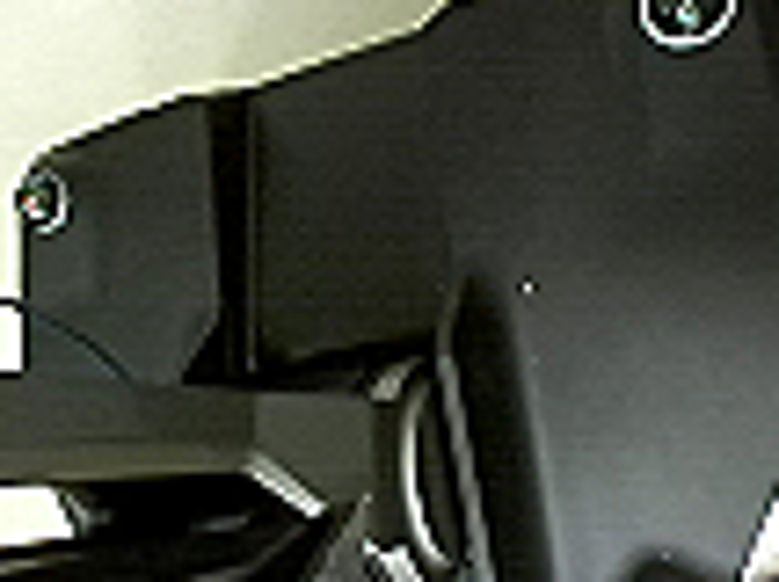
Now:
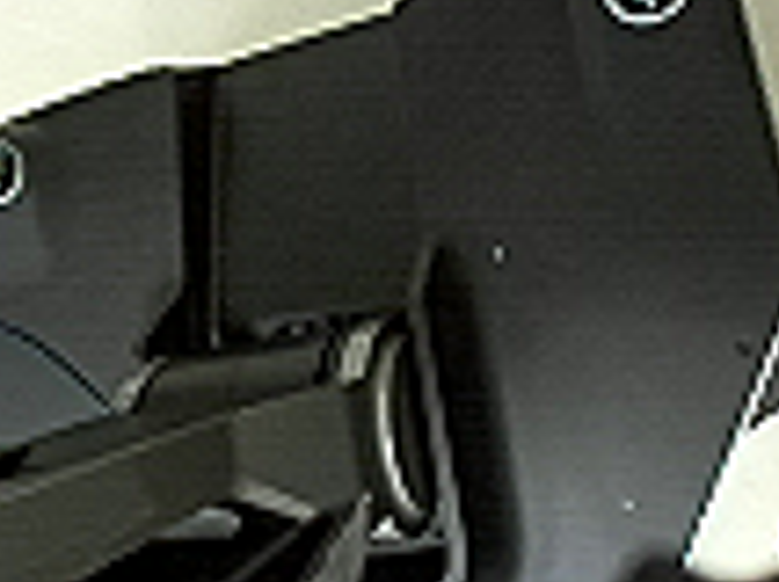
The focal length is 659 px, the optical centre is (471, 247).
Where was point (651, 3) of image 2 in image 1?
[691, 25]
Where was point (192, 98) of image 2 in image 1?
[228, 121]
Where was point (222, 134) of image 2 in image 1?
[255, 159]
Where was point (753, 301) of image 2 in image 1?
out of view
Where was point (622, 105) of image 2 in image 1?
[661, 133]
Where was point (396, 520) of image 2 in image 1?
[427, 573]
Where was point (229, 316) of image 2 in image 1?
[265, 345]
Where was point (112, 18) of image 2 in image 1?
[153, 32]
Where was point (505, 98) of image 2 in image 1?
[538, 126]
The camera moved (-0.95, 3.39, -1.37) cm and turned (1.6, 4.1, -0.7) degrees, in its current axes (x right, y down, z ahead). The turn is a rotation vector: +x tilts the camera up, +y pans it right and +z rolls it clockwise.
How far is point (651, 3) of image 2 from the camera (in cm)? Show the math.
Match in image 1: (691, 25)
Lens distortion: small
Corrected for the turn = (691, 25) rotated by (-1.6, -4.1, 0.7) degrees = (641, 52)
Disparity in y = 52 - 3 = 49 px
Pixels from centre = 52 - 247 = -195 px
Depth = (focal length * move down - pixels from centre * move ahead) / disparity = (659 * 3.39 - (-195) * (-1.37)) / 49 = (2234.01 - 267.15) / 49 = 1966.86 / 49 = 40.1 cm
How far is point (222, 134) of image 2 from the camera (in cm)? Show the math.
Match in image 1: (255, 159)
Lens distortion: small
Corrected for the turn = (255, 159) rotated by (-1.6, -4.1, 0.7) degrees = (203, 173)
Disparity in y = 173 - 134 = 39 px
Pixels from centre = 173 - 247 = -74 px
Depth = (focal length * move down - pixels from centre * move ahead) / disparity = (659 * 3.39 - (-74) * (-1.37)) / 39 = (2234.01 - 101.38) / 39 = 2132.63 / 39 = 54.7 cm
